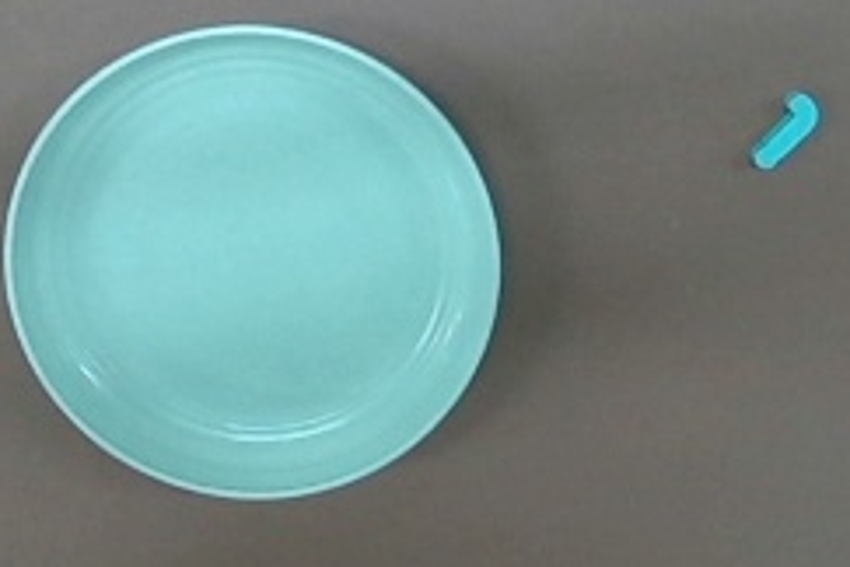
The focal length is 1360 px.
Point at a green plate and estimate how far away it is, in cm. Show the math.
Position in the image: (257, 236)
Edge pixels: (5, 260), (498, 260)
Span in pixels = 498 - 5 = 493 px
Physical span ≈ 19.7 cm
Distance = focal length × physical span / span in pixels = 1360 × 19.7 / 493 = 54.3 cm
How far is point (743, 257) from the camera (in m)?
0.563
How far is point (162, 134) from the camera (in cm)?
54.4
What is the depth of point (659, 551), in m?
0.603
